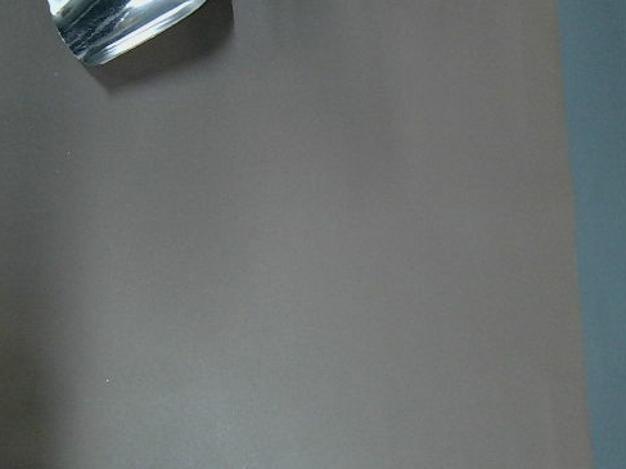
How far away does the point at column 207, row 163 sit from the point where this was shot?
a) 470 mm b) 1357 mm c) 799 mm d) 277 mm
Answer:
a
Along the viewing direction, how far away is the point at column 121, row 64?
a) 902 mm b) 239 mm c) 464 mm
Answer:
c
please estimate depth for the point at column 66, row 436
a) 726 mm b) 1899 mm c) 1174 mm d) 449 mm
Answer:
d
